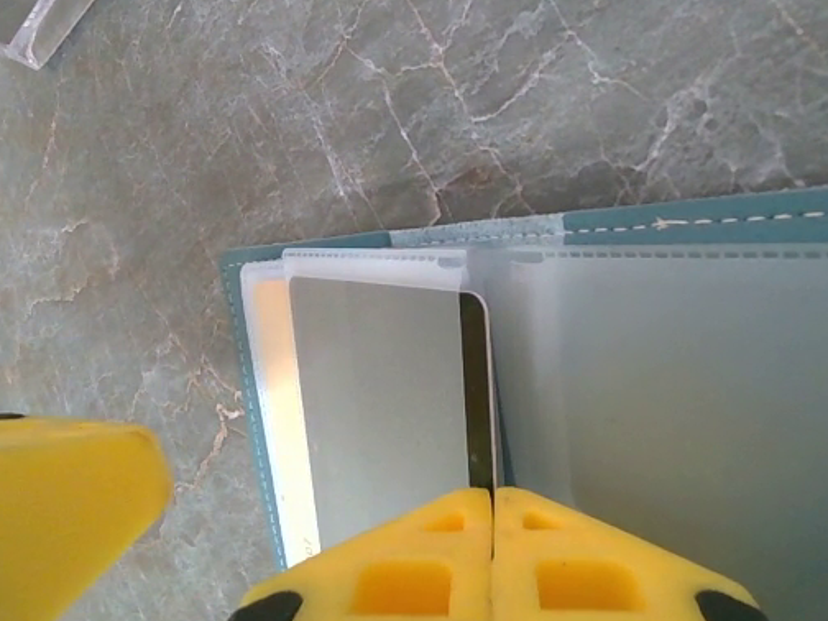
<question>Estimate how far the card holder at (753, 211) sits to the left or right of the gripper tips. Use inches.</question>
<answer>From here, 1.2 inches to the right.</answer>
